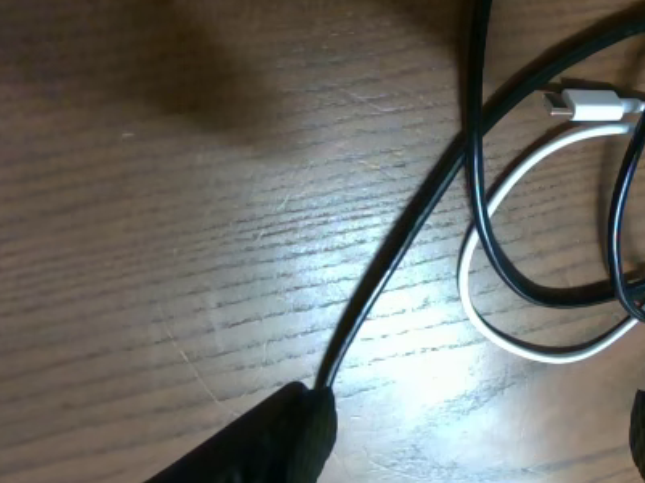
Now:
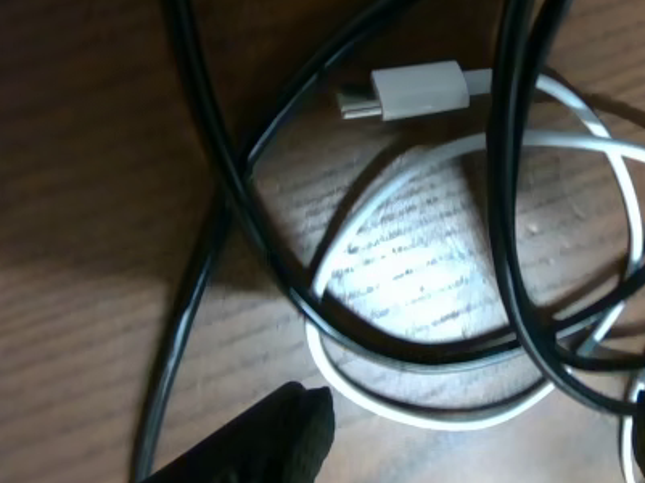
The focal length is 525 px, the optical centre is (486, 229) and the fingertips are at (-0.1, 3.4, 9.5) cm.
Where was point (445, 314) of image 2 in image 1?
[558, 267]
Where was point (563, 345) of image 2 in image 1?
[637, 303]
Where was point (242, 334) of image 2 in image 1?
[430, 259]
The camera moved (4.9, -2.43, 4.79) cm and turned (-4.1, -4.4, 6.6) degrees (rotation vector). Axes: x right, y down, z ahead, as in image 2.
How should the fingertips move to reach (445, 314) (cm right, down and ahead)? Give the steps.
In image 1: (558, 267)
Lens distortion: small
Corrected for the turn = (558, 267) rotated by (4.1, 4.4, -6.6) degrees = (601, 219)
Parallax in x = 601 − 445 = 156 px
Pixels from centre = 601 − 486 = 115 px
Depth = (focal length × move right − pixels from centre × move ahead) / parallax = (525 × 4.9 − 115 × 4.79) / 156 = (2572.5 − 550.85) / 156 = 2021.65 / 156 = 13.0 cm
Right of the camera = (x − centre x) × depth / focal length = (445 − 486) × 13.0 / 525 = -1.0 cm
Down from the camera = (y − centre y) × depth / focal length = (314 − 229) × 13.0 / 525 = 2.1 cm
From the fingertips = (right, down, depth) − fingertips = (-1.0, 2.1, 13.0) − (-0.1, 3.4, 9.5) = (-0.9, -1.3, 3.5) cm
Between the fingers? no
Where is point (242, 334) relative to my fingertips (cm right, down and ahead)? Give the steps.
In image 1: (430, 259)
Lens distortion: small
Corrected for the turn = (430, 259) rotated by (4.1, 4.4, -6.6) degrees = (472, 225)
Parallax in x = 472 − 242 = 230 px
Pixels from centre = 472 − 486 = -14 px
Depth = (focal length × move right − pixels from centre × move ahead) / parallax = (525 × 4.9 − (-14) × 4.79) / 230 = (2572.5 − (-67.06)) / 230 = 2639.56 / 230 = 11.5 cm
Right of the camera = (x − centre x) × depth / focal length = (242 − 486) × 11.5 / 525 = -5.3 cm
Down from the camera = (y − centre y) × depth / focal length = (334 − 229) × 11.5 / 525 = 2.3 cm
From the fingertips = (right, down, depth) − fingertips = (-5.3, 2.3, 11.5) − (-0.1, 3.4, 9.5) = (-5.2, -1.1, 2.0) cm
Between the fingers? no
